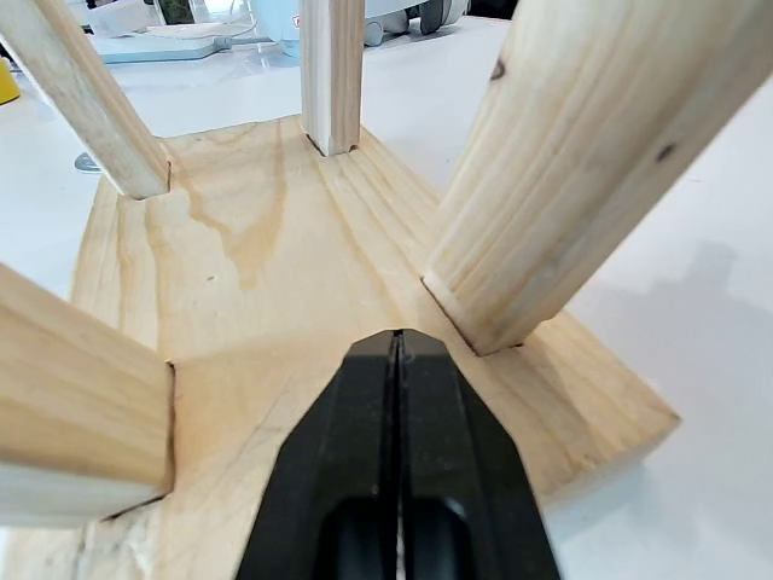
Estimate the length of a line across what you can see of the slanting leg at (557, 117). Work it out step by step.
Real span ≈ 4.8 cm
Opposite edges: (497, 65), (654, 203)
Span in the image = √((654 − 497)² + (203 − 65)²) = 209 px
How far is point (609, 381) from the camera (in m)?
0.102
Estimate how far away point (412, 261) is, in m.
0.145
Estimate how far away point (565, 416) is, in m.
0.096
